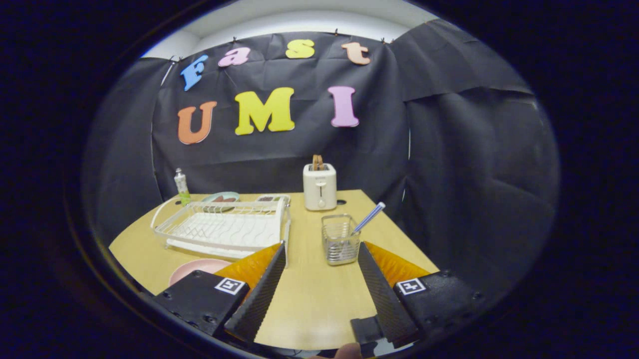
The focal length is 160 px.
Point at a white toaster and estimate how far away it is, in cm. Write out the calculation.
Position in the image: (320, 180)
Opposite edges: (303, 187), (336, 186)
Size in the image = sqrt((336 - 303)^2 + (187 - 186)^2) = 33 px
Physical size: about 11.7 cm
Distance from the camera = focal length * physical size / size in the image = 160 * 11.7 / 33 = 56.7 cm
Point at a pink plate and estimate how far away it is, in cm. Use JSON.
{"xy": [209, 265], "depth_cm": 23.2}
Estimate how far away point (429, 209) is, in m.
0.741
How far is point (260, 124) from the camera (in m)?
0.780
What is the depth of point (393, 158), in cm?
93.1
